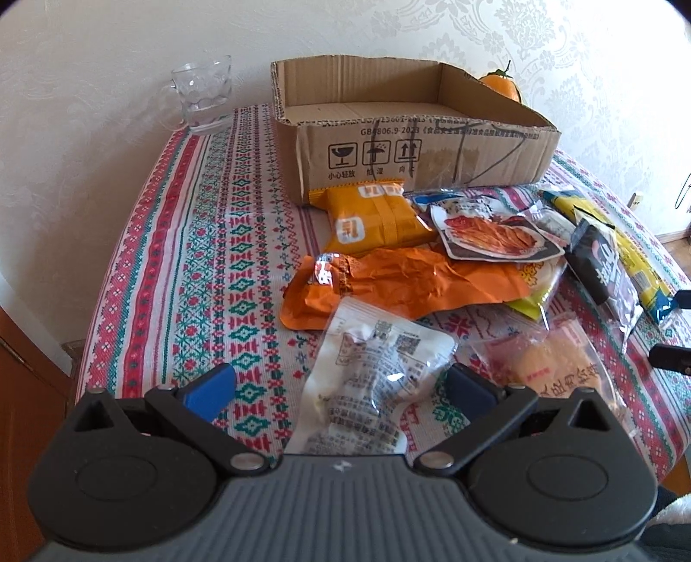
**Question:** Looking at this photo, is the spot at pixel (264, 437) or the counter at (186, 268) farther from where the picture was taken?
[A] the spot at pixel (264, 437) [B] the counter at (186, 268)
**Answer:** [B] the counter at (186, 268)

